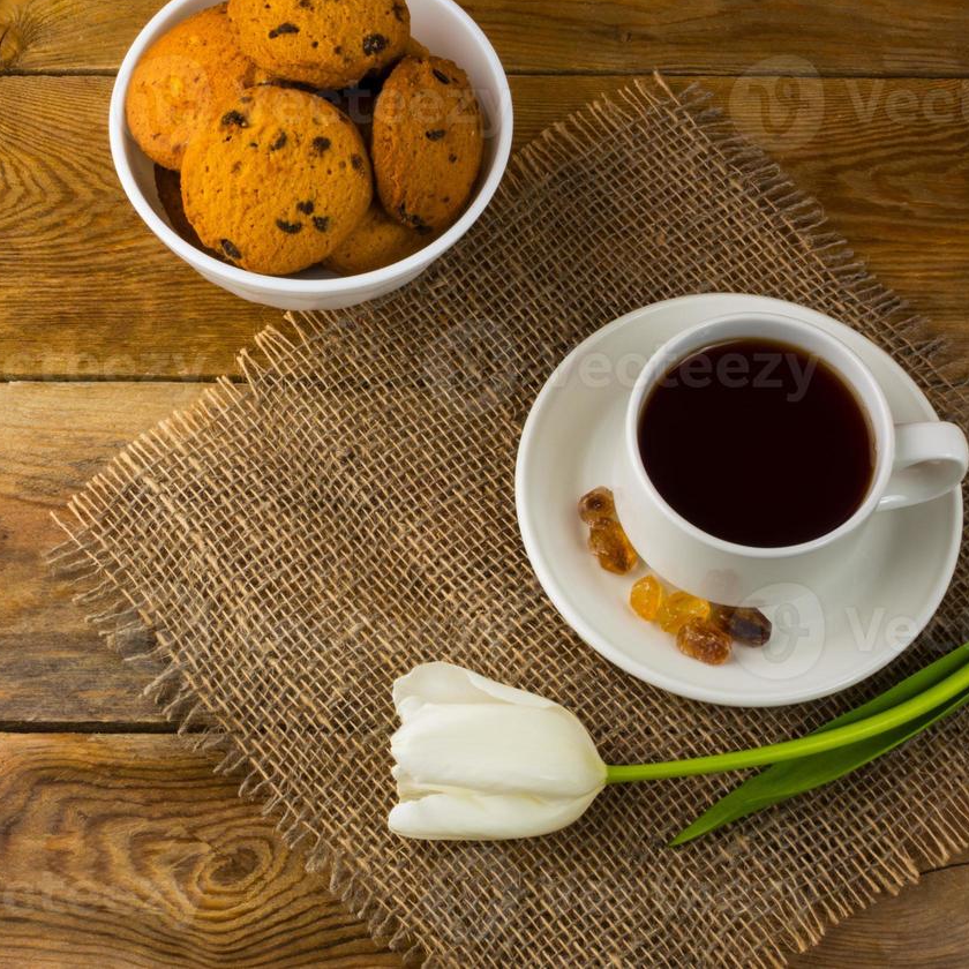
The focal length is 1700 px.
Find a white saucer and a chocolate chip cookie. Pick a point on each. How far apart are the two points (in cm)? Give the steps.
White saucer: at (803, 621), depth ≈ 54.4 cm
Chocolate chip cookie: at (276, 180), depth ≈ 52.9 cm
Difference across the image ≈ 21.8 cm
Depth difference = 54.4 − 52.9 = 1.5 cm
Straight-line distance = √(difference across the image² + depth difference²) = √(21.8² + 1.5²) = 21.9 cm
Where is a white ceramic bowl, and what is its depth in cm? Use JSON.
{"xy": [318, 279], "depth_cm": 56.4}
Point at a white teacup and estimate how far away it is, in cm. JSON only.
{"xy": [803, 561], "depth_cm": 49.7}
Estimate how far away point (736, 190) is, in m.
0.625
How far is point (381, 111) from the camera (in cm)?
54.2
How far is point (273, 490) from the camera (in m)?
0.602
